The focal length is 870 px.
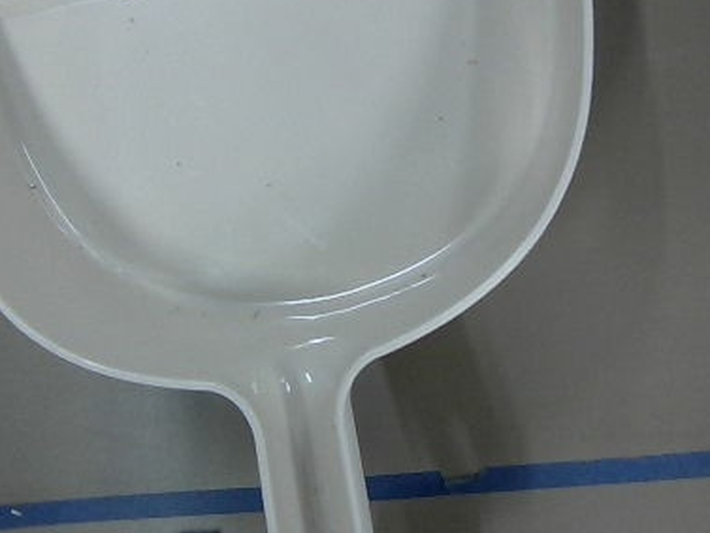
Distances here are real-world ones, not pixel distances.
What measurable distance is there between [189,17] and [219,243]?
85mm

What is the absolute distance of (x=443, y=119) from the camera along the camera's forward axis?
31.5 centimetres

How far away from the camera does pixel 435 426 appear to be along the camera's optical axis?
332 millimetres

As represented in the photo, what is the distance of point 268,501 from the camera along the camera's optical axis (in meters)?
0.266

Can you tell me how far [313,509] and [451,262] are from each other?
0.102 meters

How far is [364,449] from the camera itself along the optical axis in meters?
0.338

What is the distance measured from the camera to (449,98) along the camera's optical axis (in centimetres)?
31.4

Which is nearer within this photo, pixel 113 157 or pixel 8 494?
pixel 113 157

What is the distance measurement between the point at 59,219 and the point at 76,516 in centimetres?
11.9

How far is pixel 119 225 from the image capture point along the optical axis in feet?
1.122

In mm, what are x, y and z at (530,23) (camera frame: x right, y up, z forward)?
(60, 84, 294)

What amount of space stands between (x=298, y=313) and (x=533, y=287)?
0.290 feet

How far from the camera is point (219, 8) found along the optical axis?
32.4cm

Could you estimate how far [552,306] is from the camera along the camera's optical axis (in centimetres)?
31.9

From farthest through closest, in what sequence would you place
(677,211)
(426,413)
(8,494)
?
(8,494) > (426,413) > (677,211)

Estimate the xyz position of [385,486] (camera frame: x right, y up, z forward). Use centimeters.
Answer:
(1.2, -8.4, 33.8)

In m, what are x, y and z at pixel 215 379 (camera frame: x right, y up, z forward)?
(-0.044, -0.035, 0.281)

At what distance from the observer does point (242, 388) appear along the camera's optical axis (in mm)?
273

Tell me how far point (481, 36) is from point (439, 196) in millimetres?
59

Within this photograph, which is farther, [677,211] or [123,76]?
[123,76]

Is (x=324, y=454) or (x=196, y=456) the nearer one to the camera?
(x=324, y=454)

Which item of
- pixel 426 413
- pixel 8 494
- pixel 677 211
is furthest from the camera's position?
pixel 8 494

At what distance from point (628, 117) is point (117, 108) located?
0.190 m
